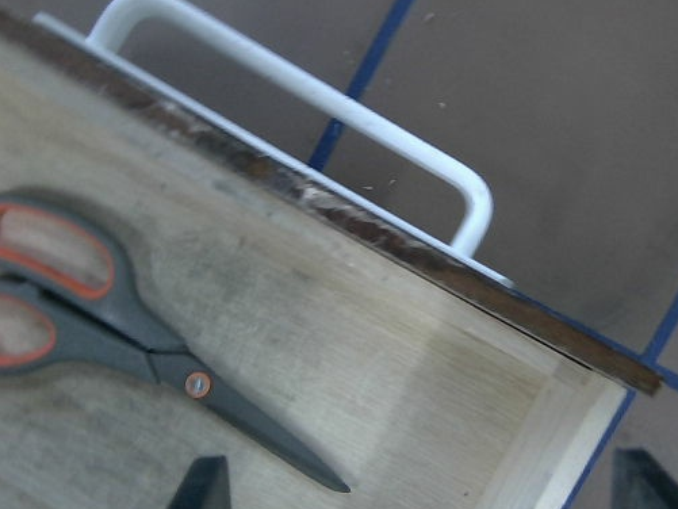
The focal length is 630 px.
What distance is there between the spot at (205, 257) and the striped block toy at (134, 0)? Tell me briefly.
I can't see the striped block toy here.

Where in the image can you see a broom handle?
I can't see the broom handle here.

Where in the image can you see a white bar handle?
(336, 103)

Depth of the spot at (251, 268) from the viewer? Tell me briefly.
Roughly 277 mm.

